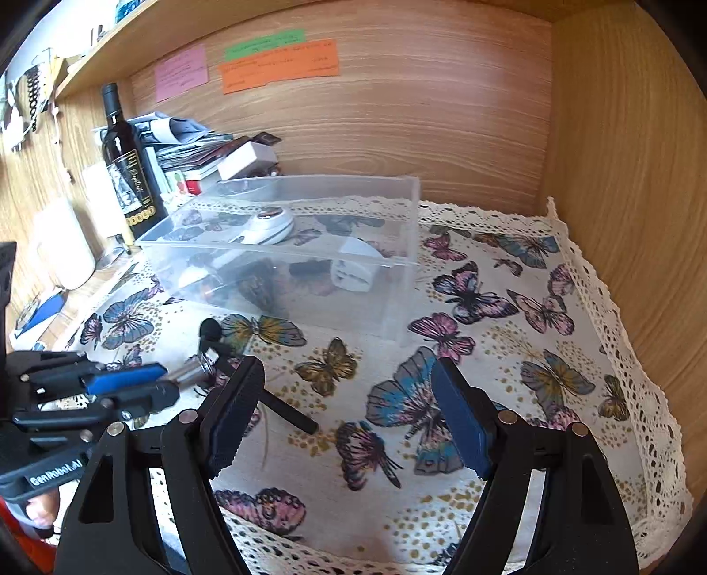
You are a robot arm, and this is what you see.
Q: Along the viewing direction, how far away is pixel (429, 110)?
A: Somewhere near 0.310 m.
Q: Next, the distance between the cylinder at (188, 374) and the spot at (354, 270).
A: Approximately 0.124 m.
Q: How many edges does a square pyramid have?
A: Eight edges
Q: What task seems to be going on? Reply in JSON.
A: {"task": "handling a small black object near a clear plastic bin"}
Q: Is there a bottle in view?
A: Yes, a dark bottle stands on the left.
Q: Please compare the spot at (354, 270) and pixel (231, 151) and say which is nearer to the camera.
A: Closer: the spot at (354, 270)
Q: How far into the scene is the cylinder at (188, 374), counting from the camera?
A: Approximately 0.146 m.
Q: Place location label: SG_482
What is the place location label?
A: The place location label is SG_482.
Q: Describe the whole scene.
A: A clear plastic bin with a few items inside sits on a butterfly-print cloth with lace edging, surrounded by wood panels. A dark bottle and a pile of papers are at the back left, and colored paper notes are stuck to the back panel. Black gripper fingers reach in from the bottom, and another black gripper is on the left.
